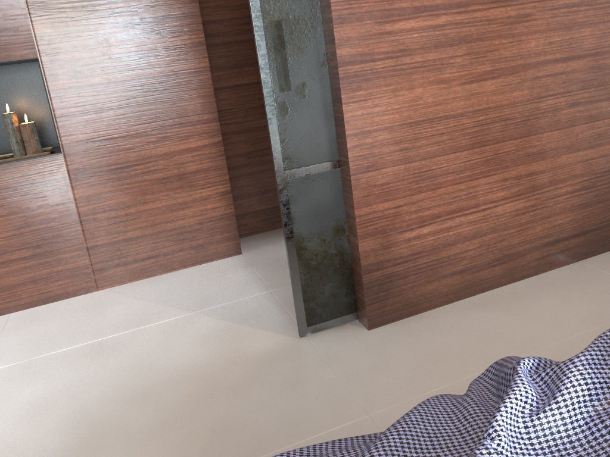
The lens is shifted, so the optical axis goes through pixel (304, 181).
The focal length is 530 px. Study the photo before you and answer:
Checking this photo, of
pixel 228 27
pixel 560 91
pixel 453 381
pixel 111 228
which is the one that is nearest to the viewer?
pixel 453 381

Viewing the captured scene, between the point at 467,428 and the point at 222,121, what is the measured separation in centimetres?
268

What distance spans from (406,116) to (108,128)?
1.65 metres

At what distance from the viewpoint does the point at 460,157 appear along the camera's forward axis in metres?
2.18

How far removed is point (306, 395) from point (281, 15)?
1351 mm

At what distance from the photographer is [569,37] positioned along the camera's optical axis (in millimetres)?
2270

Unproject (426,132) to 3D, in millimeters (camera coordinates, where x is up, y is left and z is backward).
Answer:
(195, -487, -2106)

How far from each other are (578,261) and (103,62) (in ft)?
8.52

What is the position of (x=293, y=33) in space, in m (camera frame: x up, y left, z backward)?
(0.55, 0.04, -1.94)

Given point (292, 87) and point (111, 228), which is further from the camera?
point (111, 228)

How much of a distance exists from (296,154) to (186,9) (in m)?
1.33

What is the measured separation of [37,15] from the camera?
2.62 metres

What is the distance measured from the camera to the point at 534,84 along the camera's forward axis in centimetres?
225

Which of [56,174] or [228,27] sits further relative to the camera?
[228,27]

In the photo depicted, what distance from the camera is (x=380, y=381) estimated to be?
6.04ft

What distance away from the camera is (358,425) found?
1.64 m

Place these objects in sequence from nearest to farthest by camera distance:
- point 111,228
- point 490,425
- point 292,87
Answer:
1. point 490,425
2. point 292,87
3. point 111,228

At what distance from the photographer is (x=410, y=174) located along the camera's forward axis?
2112 mm

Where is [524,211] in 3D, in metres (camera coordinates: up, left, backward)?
(-0.13, -0.98, -2.36)

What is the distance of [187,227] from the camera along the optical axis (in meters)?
3.09

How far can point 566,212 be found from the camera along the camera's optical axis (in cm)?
245

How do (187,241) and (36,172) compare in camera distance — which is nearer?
(36,172)

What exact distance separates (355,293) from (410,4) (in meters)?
1.19
